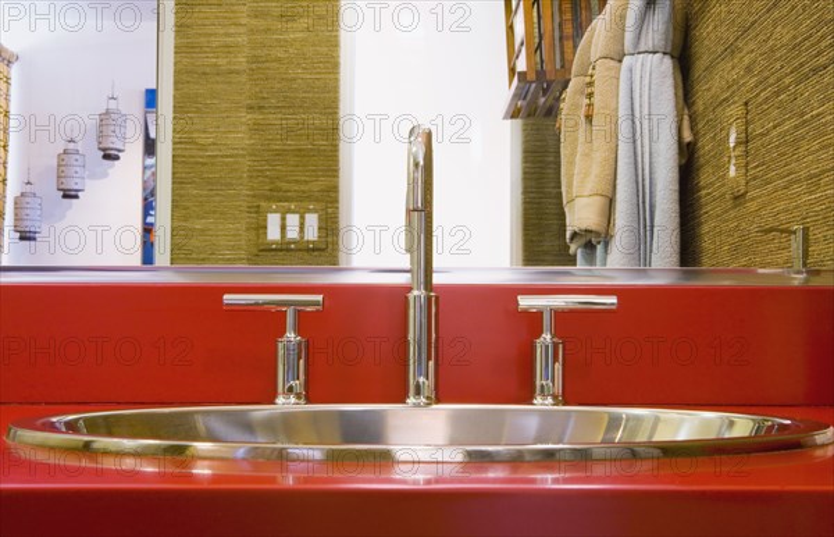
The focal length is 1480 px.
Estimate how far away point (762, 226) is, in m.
1.320
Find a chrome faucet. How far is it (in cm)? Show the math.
Pixel: (420, 270)
Edges: (420, 125), (423, 404)
Size in the image = sqrt((423 - 420)^2 + (404 - 125)^2) = 279 px
Real size ≈ 22.3 cm
Depth = focal length * real size / size in the image = 1480 * 22.3 / 279 = 118.3 cm
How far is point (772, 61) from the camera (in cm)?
131.6
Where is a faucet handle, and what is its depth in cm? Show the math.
Pixel: (285, 342)
Edges: (270, 295), (303, 404)
Size in the image = sqrt((303 - 270)^2 + (404 - 295)^2) = 114 px
Real size ≈ 9.3 cm
Depth = focal length * real size / size in the image = 1480 * 9.3 / 114 = 120.7 cm
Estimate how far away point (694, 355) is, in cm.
126.4
